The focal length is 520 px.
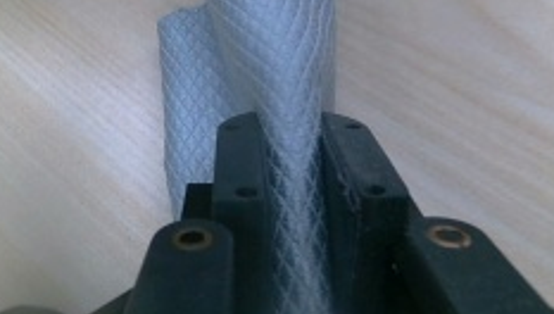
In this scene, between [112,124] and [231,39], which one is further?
[112,124]

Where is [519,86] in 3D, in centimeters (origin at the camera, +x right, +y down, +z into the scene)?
(7.3, -2.1, 16.0)

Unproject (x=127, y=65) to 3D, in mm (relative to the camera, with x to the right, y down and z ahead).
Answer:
(-46, -28, 153)

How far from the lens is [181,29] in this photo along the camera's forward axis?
13.0 centimetres

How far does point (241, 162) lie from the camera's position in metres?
0.08

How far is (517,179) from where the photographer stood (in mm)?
149

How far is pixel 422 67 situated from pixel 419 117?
1.7 centimetres

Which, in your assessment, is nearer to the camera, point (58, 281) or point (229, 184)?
point (229, 184)

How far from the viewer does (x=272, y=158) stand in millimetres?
93

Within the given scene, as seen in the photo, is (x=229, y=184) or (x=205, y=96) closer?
(x=229, y=184)

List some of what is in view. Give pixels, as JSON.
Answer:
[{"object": "mesh-patterned cloth", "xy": [269, 44]}]

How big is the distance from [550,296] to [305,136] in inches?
3.42

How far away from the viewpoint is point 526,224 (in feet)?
0.47

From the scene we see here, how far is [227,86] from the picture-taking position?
0.384 feet

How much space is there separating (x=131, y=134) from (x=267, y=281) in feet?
0.26

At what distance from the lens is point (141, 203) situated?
5.42 inches

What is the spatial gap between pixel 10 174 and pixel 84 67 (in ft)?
0.12

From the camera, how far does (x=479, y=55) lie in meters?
0.16
